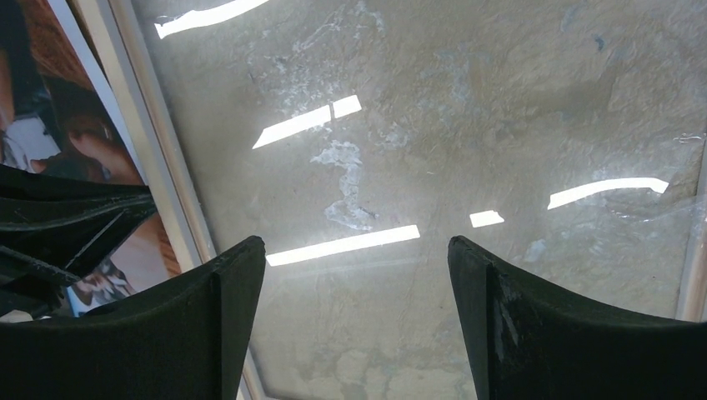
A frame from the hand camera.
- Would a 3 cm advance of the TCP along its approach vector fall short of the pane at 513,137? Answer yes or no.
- Yes.
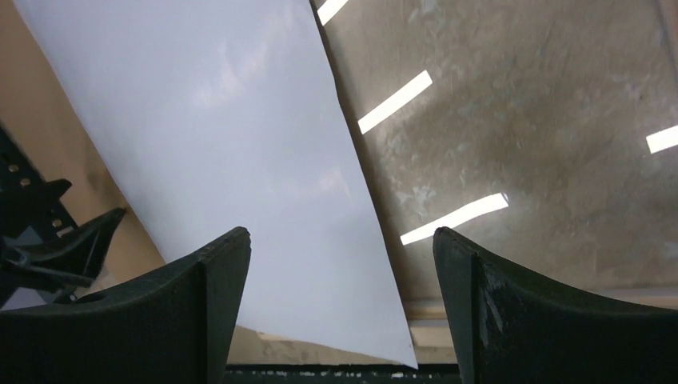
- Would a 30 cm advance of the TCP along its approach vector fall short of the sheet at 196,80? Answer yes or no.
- No.
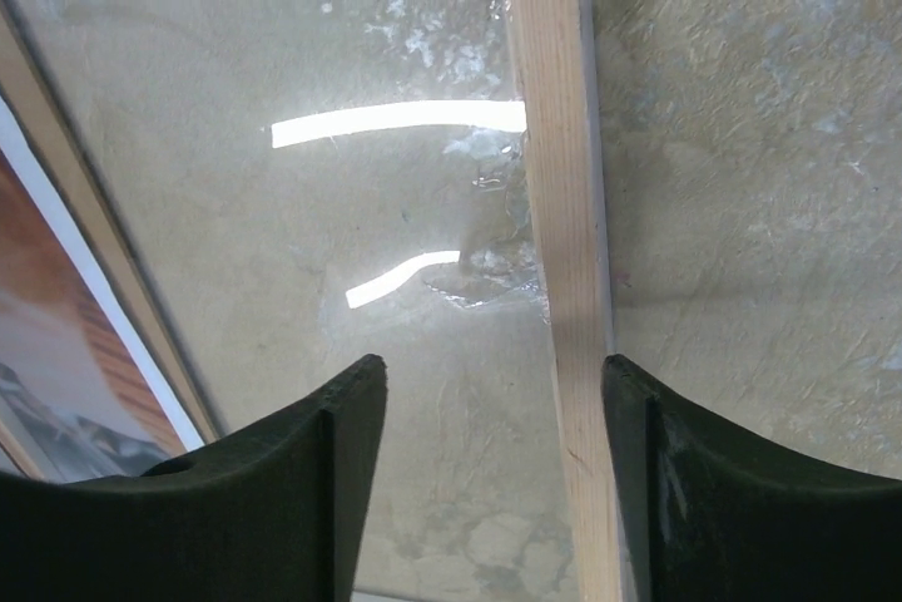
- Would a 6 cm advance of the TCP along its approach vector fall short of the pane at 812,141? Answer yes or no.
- No.
